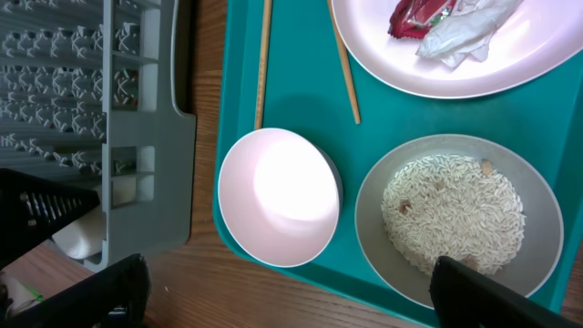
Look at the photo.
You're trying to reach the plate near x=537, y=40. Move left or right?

right

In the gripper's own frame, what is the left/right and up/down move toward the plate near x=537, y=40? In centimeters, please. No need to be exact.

right 16 cm and up 6 cm

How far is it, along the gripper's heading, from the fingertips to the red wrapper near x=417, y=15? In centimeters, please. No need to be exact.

17 cm

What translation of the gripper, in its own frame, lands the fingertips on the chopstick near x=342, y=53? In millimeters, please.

right 46 mm, up 51 mm and forward 203 mm

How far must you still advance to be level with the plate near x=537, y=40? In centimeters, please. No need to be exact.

13 cm

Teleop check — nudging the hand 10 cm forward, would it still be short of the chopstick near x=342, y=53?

yes

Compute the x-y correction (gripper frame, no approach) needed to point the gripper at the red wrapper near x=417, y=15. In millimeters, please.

right 93 mm and up 80 mm

